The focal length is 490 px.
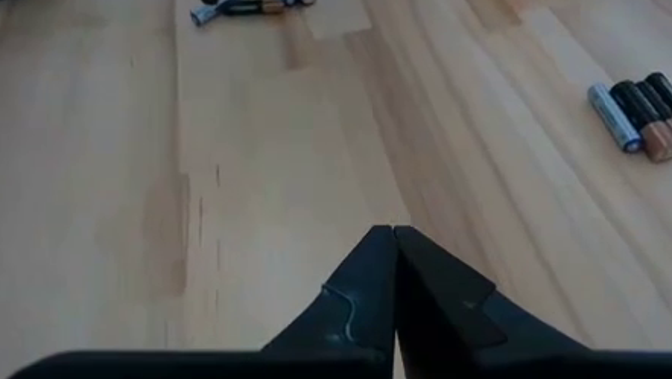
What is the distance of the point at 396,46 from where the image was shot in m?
0.317

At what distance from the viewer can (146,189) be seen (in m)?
0.267

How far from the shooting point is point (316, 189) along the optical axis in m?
0.256

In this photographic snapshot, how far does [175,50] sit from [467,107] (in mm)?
200

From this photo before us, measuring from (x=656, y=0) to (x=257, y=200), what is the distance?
29.4 centimetres

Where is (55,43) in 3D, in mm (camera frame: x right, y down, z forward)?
(-204, -106, 354)

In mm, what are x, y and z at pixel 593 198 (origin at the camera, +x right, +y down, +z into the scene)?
(124, 4, 237)

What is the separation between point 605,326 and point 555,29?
196 mm

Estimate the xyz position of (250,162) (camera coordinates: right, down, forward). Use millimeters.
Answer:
(-47, -15, 270)

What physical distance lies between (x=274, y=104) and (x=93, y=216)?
0.116 metres

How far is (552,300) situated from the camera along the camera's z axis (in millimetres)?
210

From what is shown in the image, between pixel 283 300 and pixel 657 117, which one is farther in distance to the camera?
pixel 657 117

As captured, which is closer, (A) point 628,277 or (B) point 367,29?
(A) point 628,277

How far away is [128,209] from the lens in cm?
26.0

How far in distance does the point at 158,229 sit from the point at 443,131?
158mm

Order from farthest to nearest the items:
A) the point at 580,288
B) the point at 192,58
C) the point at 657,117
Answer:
the point at 192,58 > the point at 657,117 > the point at 580,288

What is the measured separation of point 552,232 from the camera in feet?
0.751

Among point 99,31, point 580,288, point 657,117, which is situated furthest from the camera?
point 99,31

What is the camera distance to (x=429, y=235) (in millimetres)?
234

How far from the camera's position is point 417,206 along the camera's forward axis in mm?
244

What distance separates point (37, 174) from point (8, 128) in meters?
0.051

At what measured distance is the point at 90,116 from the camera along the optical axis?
30.4cm

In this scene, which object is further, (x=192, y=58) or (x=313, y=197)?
(x=192, y=58)
